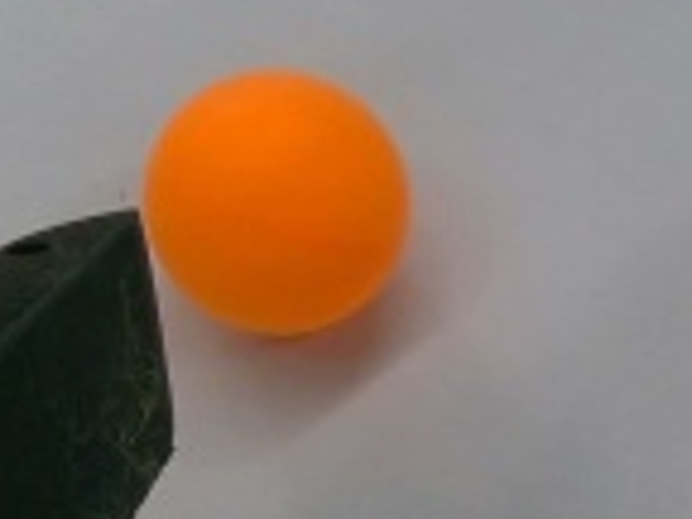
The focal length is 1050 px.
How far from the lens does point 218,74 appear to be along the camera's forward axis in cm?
20.7

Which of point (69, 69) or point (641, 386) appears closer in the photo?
point (641, 386)

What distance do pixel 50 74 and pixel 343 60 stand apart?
2.12 inches

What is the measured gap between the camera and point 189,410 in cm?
17.1

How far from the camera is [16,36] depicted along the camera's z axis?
0.216m

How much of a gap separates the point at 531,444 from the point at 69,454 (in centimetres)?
9.3

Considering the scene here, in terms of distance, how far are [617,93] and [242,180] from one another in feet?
0.272

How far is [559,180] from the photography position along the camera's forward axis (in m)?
0.188

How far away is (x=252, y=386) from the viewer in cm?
17.2

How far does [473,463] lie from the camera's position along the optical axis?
0.161 metres

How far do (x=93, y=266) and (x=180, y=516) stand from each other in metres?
0.080

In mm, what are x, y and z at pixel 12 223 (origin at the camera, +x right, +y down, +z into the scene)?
(-56, -6, 193)

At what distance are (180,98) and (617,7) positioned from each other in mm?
87

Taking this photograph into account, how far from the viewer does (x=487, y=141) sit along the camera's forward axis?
7.64 inches

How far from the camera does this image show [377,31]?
0.691ft

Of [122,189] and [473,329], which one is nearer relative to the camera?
[473,329]

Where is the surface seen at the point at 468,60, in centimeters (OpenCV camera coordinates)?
(2.4, -3.8, 20.5)

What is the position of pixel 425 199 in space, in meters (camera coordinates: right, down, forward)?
(0.015, -0.011, 0.188)

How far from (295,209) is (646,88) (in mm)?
84

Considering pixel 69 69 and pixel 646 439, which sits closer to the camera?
pixel 646 439

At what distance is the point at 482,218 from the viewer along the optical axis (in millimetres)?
185
